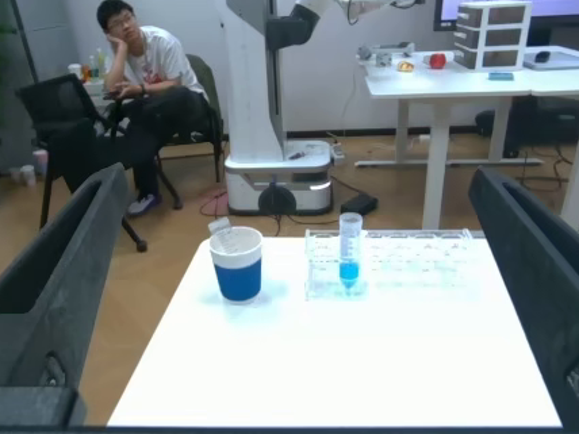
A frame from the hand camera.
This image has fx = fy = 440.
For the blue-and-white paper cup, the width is 6 centimeters.
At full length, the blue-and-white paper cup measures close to 10 centimeters.
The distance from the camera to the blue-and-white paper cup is 63 centimeters.
